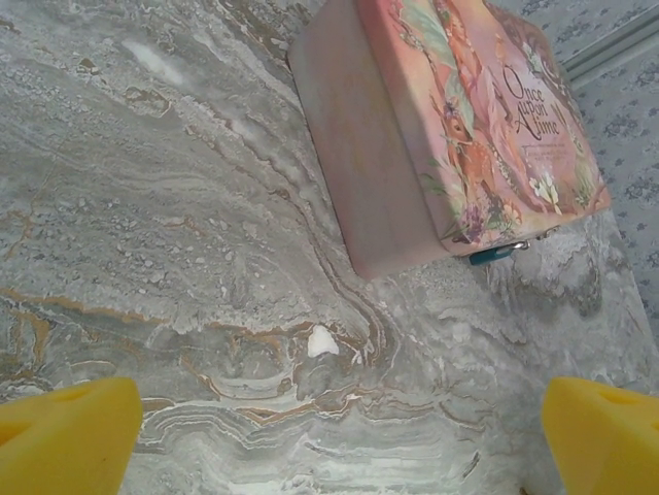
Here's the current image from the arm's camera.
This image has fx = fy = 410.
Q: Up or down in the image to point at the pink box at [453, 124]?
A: Up.
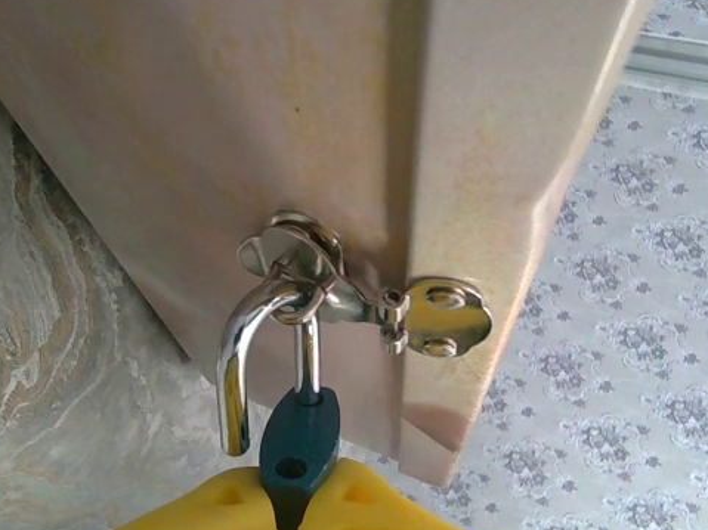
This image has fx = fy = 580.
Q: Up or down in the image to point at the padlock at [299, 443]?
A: Up.
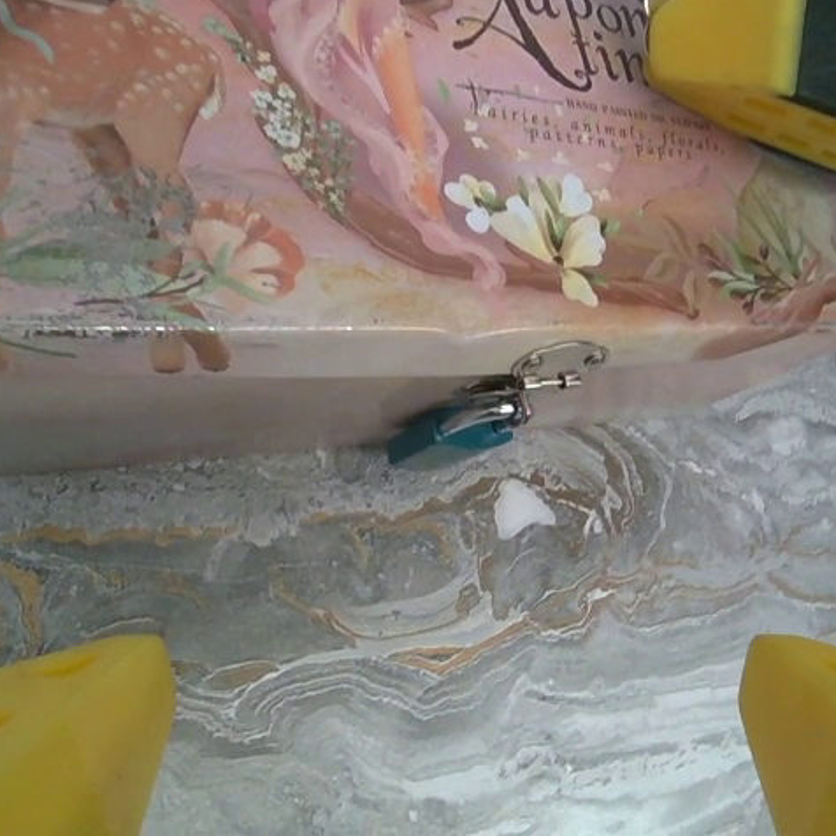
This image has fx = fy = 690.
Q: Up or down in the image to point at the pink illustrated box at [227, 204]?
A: Up.
